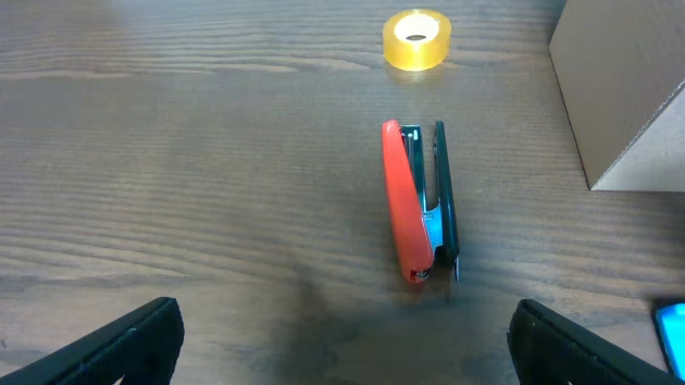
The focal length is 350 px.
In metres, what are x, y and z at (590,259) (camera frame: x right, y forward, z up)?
(0.131, 0.184, -0.035)

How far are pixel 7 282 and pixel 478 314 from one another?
28.5 cm

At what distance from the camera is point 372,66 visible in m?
0.287

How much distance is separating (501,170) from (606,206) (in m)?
0.059

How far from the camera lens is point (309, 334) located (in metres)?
0.182

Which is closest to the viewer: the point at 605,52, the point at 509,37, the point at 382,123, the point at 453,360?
the point at 453,360

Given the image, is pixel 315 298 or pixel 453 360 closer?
pixel 453 360

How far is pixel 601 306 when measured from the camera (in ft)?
0.563

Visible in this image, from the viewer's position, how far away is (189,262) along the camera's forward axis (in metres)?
0.213

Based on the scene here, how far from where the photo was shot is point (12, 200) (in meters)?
0.260

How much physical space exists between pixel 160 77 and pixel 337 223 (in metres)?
0.227

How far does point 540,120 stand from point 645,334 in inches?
5.39

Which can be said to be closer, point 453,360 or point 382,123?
point 453,360

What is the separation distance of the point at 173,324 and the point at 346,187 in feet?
0.477

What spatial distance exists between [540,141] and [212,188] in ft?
0.721

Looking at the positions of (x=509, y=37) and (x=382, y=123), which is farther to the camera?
(x=509, y=37)

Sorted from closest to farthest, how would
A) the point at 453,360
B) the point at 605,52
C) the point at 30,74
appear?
the point at 453,360 < the point at 605,52 < the point at 30,74

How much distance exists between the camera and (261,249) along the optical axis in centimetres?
21.2

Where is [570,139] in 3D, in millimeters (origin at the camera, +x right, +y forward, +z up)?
(146, 225, 34)

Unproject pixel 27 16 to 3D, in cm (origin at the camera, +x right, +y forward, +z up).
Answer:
(-37.2, 41.5, 20.8)

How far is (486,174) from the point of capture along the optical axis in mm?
219

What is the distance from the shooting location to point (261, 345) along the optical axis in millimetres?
182

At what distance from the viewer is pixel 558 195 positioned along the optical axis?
206mm
